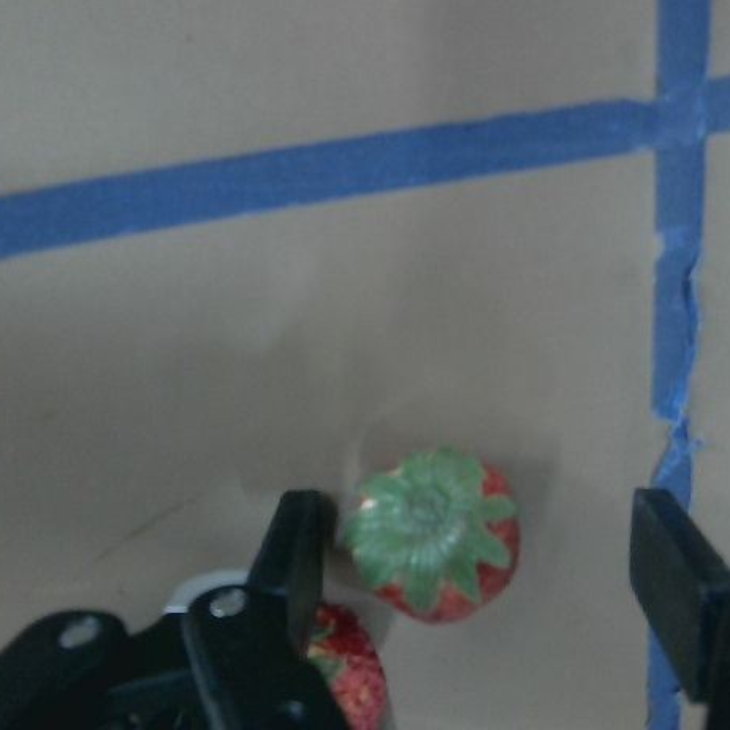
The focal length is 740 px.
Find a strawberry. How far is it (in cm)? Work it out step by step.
Position in the image: (431, 536)
Opposite edges: (360, 573), (512, 502)
Apparent span = √((512 - 360)² + (573 - 502)²) = 168 px
Actual span ≈ 2.9 cm
Depth = focal length · actual span / apparent span = 740 · 2.9 / 168 = 12.8 cm
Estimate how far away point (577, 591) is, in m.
0.170
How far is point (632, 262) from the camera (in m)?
0.140
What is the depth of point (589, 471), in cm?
15.8
